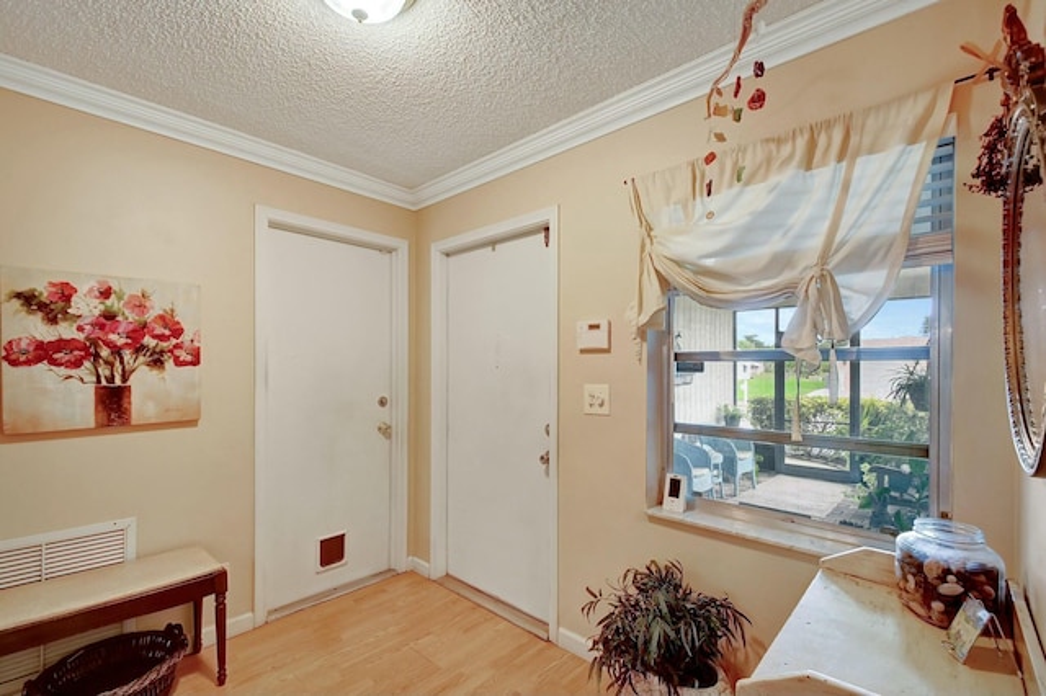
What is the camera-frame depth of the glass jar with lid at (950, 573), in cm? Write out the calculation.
Edge pixels: (895, 572), (1005, 572)
Physical span parallel to the image plane ~ 25.2 cm
Apparent span = 1005 - 895 = 110 px
Focal length ~ 470 px
Depth = focal length * physical span / apparent span = 470 * 25.2 / 110 = 107.7 cm
